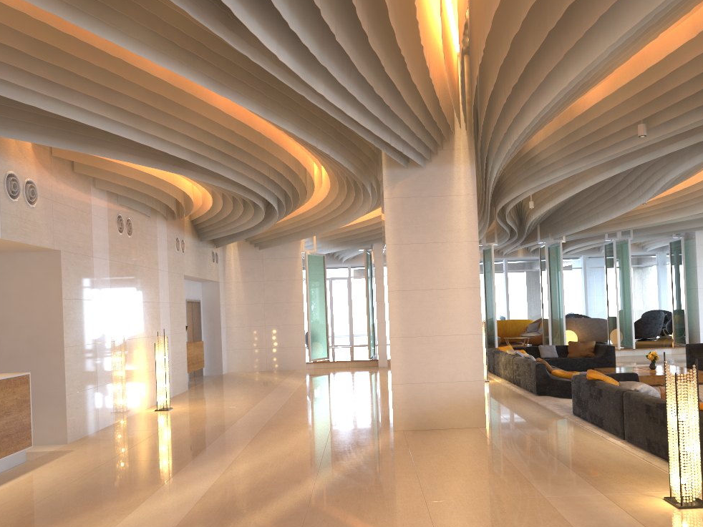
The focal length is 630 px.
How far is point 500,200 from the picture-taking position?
12.1 meters

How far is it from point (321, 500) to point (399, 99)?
163 inches

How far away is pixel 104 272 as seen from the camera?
33.0 feet

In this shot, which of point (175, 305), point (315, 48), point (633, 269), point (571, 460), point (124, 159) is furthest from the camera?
point (633, 269)

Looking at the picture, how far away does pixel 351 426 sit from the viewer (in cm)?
883

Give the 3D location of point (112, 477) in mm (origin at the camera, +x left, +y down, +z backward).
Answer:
(2492, 2227, -6544)

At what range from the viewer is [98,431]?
30.7ft

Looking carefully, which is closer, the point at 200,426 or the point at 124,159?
the point at 124,159

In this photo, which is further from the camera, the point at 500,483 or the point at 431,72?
the point at 431,72

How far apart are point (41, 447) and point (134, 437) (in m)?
1.15

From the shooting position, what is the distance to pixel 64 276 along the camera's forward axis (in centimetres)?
871

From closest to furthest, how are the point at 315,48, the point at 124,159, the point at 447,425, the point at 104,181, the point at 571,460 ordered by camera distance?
the point at 315,48 < the point at 571,460 < the point at 124,159 < the point at 447,425 < the point at 104,181

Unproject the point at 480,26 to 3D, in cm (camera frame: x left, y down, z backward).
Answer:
(-114, -207, -569)

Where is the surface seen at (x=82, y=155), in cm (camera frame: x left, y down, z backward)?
(373, -149, -904)

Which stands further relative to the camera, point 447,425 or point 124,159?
point 447,425

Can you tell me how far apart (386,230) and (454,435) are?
2.82 m

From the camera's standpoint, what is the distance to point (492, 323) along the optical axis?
18503 millimetres

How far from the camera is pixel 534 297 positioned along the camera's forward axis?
84.0 feet

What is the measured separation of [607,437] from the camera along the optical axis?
7281mm

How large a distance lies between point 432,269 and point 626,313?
12.3m

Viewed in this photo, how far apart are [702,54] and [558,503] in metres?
4.35

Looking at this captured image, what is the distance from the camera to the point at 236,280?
1846cm

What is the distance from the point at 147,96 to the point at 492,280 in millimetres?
13571
